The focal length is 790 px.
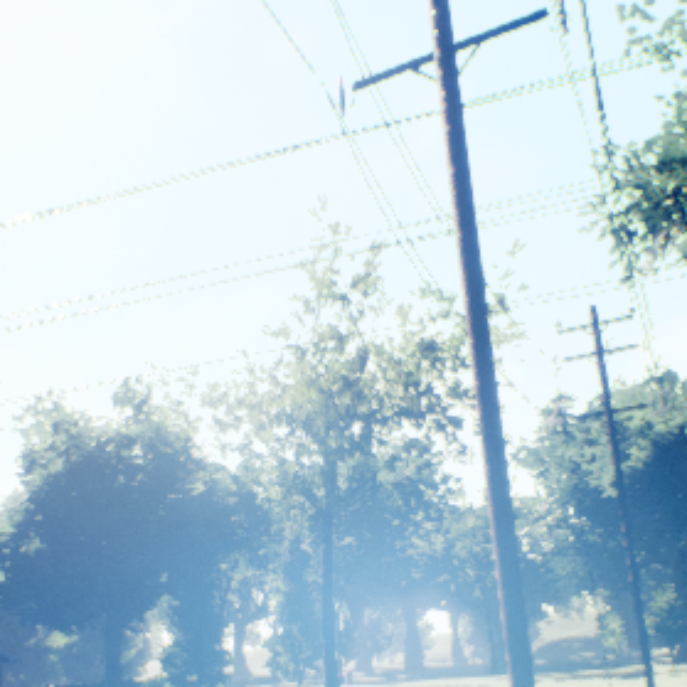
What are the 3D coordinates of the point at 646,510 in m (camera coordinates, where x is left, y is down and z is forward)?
(-27.86, 16.05, 72.61)

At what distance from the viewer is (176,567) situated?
205 ft

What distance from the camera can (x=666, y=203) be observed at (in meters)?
39.2

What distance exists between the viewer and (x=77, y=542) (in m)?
51.5

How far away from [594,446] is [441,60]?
2801 inches

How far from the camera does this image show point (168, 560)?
6200 cm

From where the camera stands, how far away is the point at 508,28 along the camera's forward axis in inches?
344

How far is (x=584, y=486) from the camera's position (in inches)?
3105

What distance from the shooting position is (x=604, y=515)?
7933 cm

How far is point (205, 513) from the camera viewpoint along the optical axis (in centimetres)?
6187

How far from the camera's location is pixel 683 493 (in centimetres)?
6622

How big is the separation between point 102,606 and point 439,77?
56907 millimetres

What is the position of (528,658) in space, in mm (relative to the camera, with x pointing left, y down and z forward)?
(-1595, 2750, 6483)

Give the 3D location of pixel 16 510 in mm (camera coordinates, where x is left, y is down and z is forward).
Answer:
(22524, 11679, 51703)
